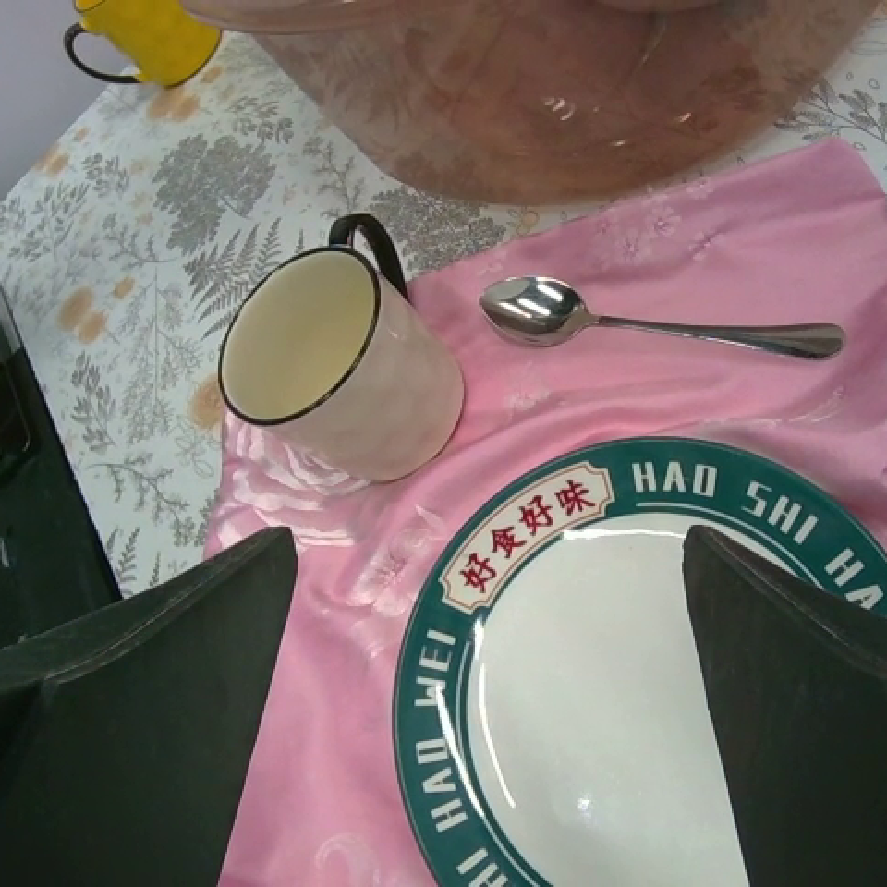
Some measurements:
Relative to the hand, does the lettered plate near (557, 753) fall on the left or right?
right
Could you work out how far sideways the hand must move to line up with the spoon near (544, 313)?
right by 2.5 cm
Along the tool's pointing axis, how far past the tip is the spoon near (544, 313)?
approximately 20.1 cm
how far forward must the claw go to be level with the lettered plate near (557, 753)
approximately 0.9 cm
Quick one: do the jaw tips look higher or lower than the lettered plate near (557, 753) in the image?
higher
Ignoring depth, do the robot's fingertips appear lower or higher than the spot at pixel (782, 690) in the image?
higher
